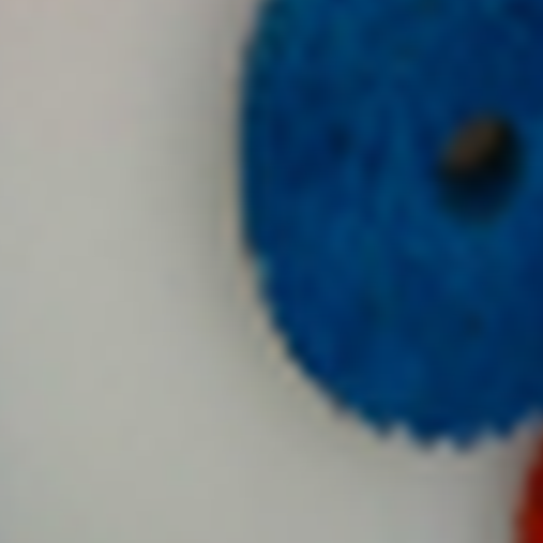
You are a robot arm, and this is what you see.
The range from the camera to the spot at (113, 339) is 0.28 m.
The spot at (67, 22) is at a depth of 0.26 m.
The spot at (173, 203) is at a depth of 0.27 m.
